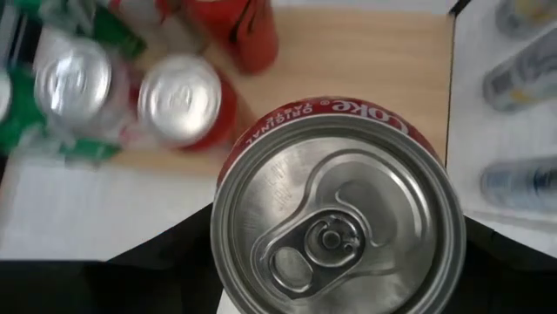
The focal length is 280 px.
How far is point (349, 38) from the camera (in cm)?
29.2
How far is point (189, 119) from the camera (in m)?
0.17
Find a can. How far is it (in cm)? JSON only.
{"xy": [339, 232], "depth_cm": 7.1}
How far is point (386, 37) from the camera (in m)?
0.29
